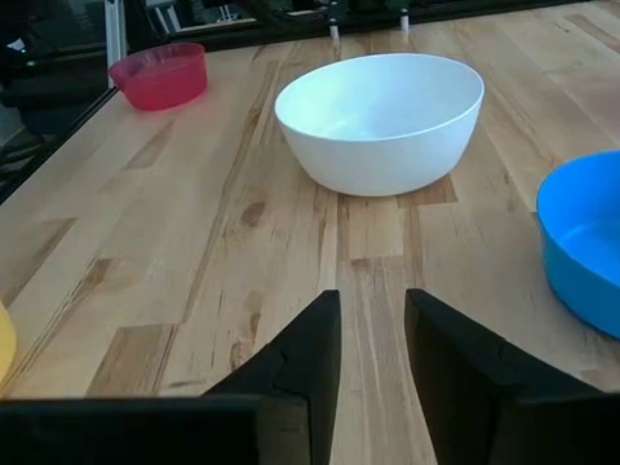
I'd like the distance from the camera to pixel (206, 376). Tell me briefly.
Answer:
From where the picture was taken, pixel (206, 376) is about 9.0 in away.
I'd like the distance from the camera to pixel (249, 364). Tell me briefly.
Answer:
From where the picture was taken, pixel (249, 364) is about 2.7 in away.
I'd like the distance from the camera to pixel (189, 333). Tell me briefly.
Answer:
From where the picture was taken, pixel (189, 333) is about 9.9 in away.
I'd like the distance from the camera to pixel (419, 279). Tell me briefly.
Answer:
From where the picture was taken, pixel (419, 279) is about 10.0 in away.
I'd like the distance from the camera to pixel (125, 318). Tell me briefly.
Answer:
From where the picture was taken, pixel (125, 318) is about 10.7 in away.
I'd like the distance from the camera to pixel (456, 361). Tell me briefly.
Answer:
From where the picture was taken, pixel (456, 361) is about 2.7 in away.
